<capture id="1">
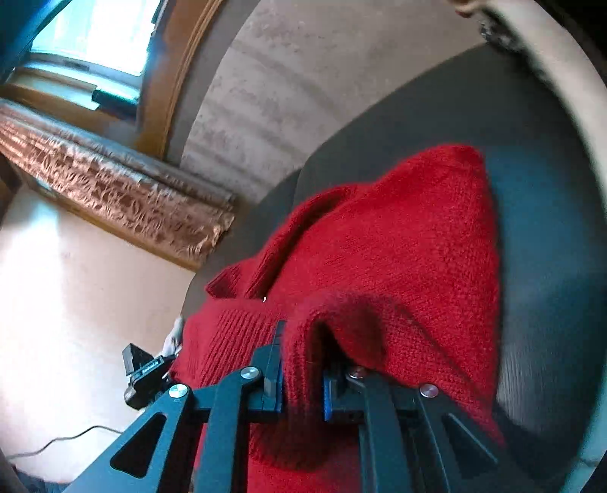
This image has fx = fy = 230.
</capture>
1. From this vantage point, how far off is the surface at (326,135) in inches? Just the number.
18.5
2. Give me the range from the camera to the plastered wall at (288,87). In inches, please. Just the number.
14.5
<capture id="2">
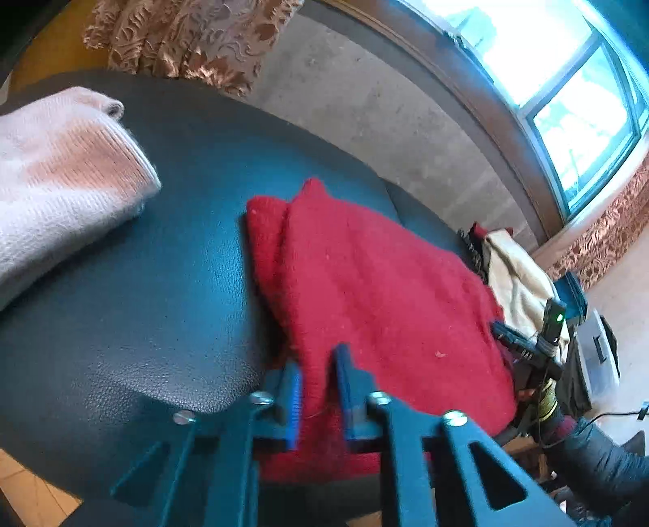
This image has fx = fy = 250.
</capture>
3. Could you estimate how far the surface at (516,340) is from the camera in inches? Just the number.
10.4
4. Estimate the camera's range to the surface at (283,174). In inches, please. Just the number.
10.3
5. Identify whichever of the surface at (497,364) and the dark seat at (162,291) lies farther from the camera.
surface at (497,364)
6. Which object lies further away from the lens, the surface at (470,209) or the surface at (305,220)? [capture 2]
surface at (470,209)
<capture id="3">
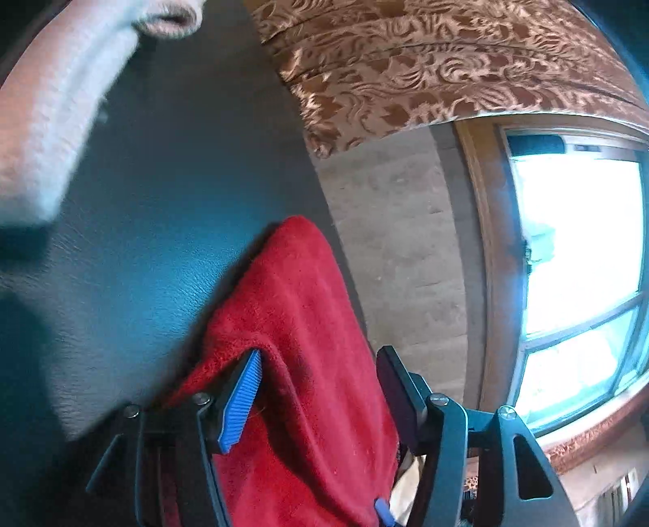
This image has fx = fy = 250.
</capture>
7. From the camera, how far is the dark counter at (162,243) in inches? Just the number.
4.5
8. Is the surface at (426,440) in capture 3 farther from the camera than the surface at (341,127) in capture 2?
No
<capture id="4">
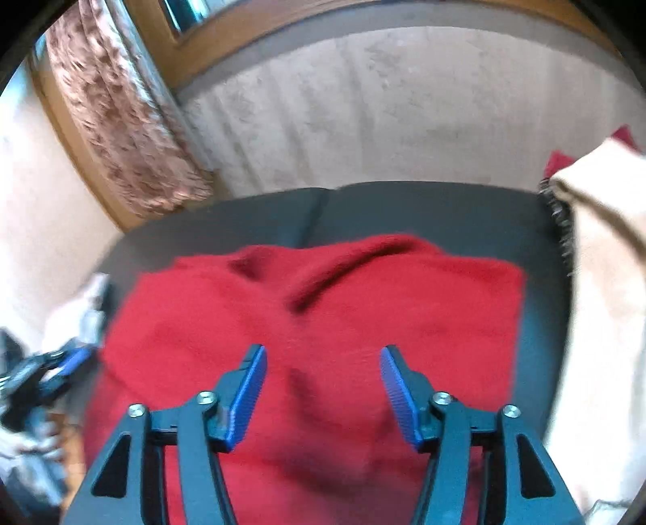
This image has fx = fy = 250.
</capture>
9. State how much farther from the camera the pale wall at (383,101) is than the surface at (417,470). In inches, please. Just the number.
10.6
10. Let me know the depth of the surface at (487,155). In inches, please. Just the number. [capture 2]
23.9
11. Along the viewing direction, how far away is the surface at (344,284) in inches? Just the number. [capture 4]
8.3
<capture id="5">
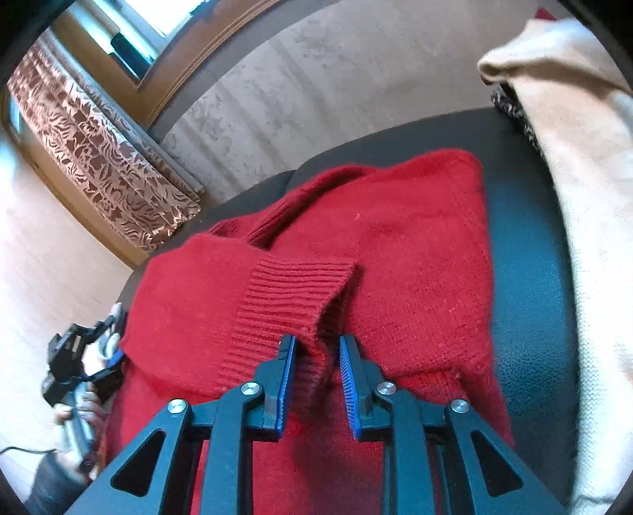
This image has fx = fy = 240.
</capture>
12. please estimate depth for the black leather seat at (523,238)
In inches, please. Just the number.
4.4
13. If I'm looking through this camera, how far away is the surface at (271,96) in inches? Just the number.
17.0
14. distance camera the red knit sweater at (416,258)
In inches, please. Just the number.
4.8
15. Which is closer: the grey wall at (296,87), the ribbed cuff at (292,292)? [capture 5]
ribbed cuff
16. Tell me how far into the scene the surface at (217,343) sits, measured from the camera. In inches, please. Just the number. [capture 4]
7.5
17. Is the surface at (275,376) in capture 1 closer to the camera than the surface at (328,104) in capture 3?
Yes
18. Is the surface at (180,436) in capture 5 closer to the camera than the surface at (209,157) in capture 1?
Yes
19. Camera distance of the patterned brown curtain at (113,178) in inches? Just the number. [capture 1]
19.0
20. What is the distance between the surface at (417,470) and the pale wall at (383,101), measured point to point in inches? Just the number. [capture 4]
21.1
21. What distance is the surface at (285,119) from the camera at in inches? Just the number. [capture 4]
18.7
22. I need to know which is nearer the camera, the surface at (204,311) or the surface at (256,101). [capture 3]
surface at (204,311)
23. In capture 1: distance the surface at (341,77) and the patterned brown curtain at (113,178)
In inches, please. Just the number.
25.8
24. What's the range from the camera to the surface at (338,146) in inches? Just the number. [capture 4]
19.6
